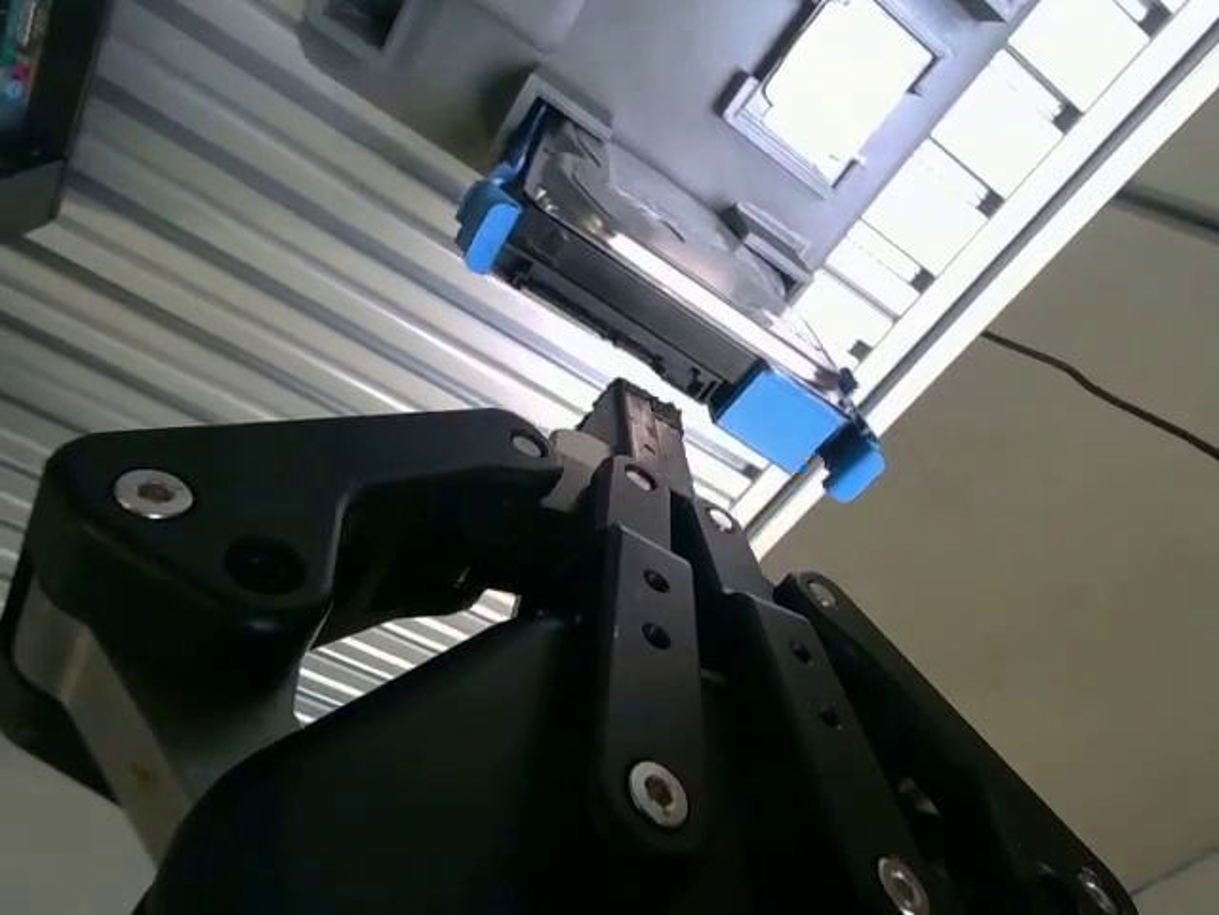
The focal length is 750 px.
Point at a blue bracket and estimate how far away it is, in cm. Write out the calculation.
Location: (793, 427)
Opposite edges: (736, 392), (878, 474)
Size in the image = √((878 − 736)² + (474 − 392)²) = 164 px
True size ≈ 4.2 cm
Depth = focal length × true size / size in the image = 750 × 4.2 / 164 = 19.2 cm
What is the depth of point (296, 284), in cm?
32.7
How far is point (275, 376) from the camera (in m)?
0.350
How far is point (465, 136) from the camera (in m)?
0.293
